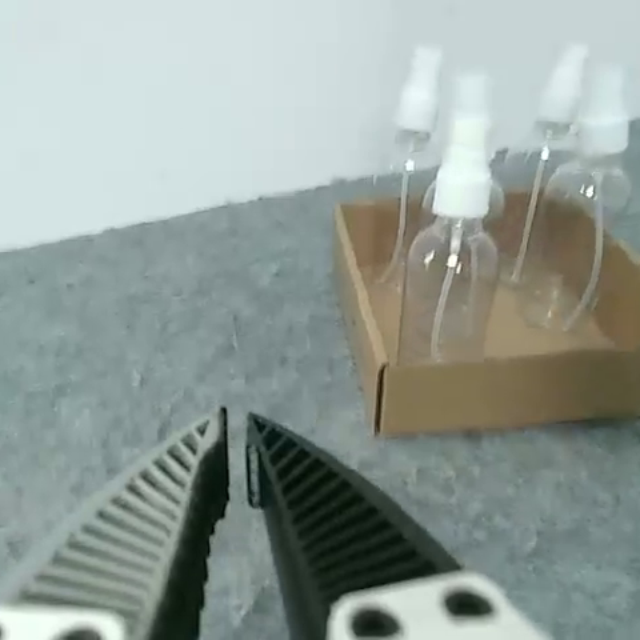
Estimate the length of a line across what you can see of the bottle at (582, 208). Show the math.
Physical size ≈ 15.8 cm
Edges: (544, 327), (623, 80)
Size in the image = sqrt((623 - 544)^2 + (327 - 80)^2) = 259 px
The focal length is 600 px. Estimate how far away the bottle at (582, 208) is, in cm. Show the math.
Depth = focal length * physical size / size in the image = 600 * 15.8 / 259 = 36.6 cm
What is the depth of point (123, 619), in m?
0.07
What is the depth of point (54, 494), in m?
0.32
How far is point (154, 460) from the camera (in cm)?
10.6
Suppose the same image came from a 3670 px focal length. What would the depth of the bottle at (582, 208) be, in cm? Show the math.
Depth = focal length * physical size / size in the image = 3670 * 15.8 / 259 = 223.9 cm
